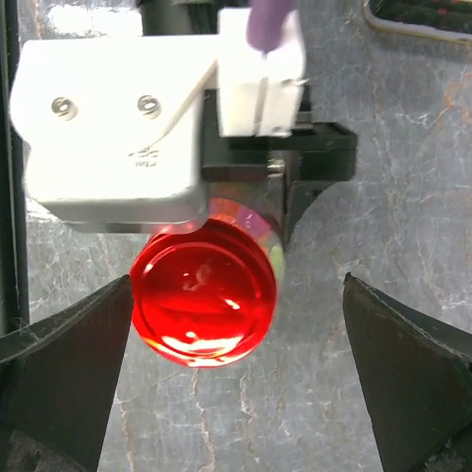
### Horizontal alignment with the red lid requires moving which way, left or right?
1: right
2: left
2

